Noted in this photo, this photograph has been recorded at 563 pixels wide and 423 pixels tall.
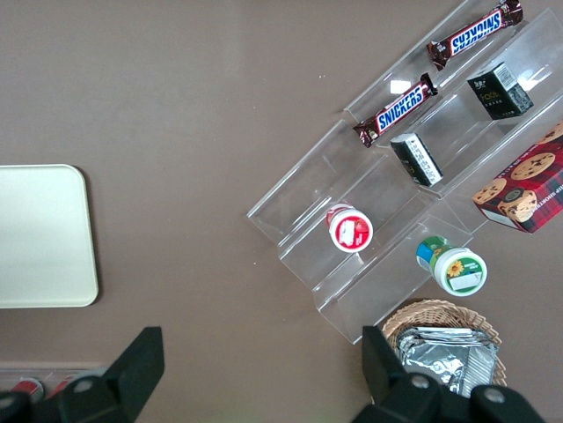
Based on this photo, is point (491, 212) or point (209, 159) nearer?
point (491, 212)

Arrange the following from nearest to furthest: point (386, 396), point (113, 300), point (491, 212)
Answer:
point (386, 396)
point (491, 212)
point (113, 300)

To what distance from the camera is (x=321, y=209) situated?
60.5cm

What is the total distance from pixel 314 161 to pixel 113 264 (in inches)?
15.86

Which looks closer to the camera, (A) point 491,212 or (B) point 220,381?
(A) point 491,212

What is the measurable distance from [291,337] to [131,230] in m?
0.35

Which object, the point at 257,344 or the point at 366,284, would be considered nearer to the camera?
the point at 366,284

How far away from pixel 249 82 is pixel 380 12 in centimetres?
23.5

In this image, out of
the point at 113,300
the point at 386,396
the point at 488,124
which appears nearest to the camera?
the point at 386,396

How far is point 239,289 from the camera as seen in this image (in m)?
0.64

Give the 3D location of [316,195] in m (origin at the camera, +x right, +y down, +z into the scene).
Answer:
(0.050, -0.024, 0.603)

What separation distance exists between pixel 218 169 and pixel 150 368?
49.6 centimetres

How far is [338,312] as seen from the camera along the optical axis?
0.54 meters

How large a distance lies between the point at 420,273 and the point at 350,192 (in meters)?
0.17

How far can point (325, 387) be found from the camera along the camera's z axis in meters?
0.67

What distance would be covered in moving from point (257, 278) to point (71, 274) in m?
0.33

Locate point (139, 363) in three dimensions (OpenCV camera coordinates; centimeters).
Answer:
(-4.9, 5.1, 11.6)

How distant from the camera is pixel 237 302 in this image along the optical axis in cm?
63.9

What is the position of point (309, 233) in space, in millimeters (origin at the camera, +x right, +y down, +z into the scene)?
(37, 42, 582)

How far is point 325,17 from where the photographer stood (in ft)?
1.83

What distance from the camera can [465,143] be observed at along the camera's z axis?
58.6cm

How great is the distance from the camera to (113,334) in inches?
25.77

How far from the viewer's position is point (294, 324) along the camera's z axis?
64.7 cm
